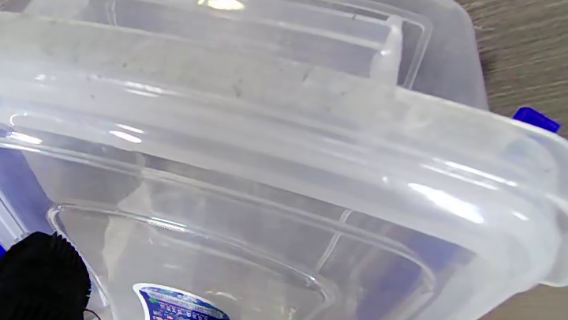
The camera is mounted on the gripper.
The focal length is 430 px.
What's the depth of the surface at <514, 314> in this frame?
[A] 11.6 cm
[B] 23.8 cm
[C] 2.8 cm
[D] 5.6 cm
B
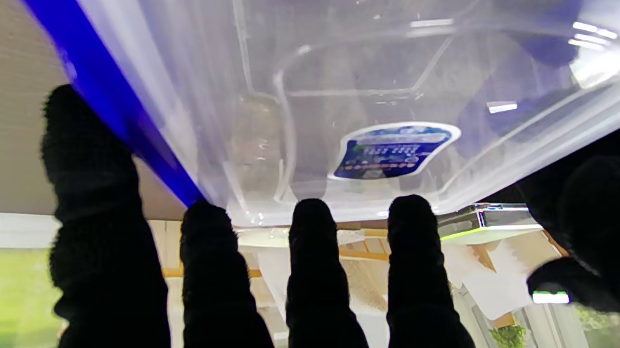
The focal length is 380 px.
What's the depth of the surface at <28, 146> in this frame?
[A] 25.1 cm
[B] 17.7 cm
A
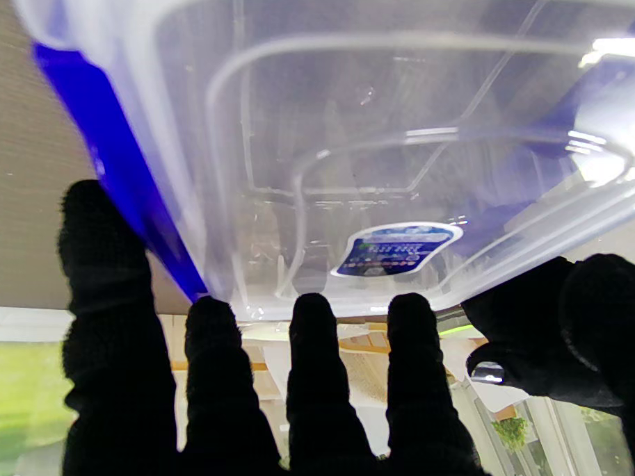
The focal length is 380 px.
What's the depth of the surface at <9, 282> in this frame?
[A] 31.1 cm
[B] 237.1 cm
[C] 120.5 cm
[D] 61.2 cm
A
